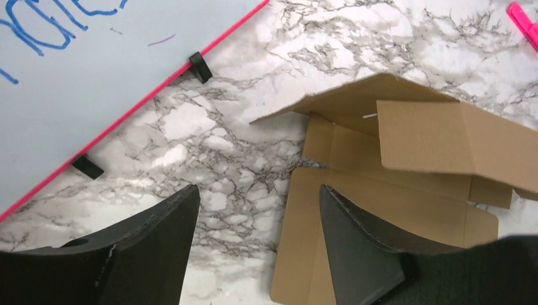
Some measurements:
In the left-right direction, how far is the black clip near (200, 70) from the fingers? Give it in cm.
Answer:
My estimate is 6.8 centimetres left.
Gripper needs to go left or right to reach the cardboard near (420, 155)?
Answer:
Looks like right.
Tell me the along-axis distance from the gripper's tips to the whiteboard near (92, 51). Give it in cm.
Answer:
It's 12.9 centimetres.
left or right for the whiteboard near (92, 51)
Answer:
The answer is left.
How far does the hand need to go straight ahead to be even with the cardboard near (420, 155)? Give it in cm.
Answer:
Approx. 3.5 centimetres.
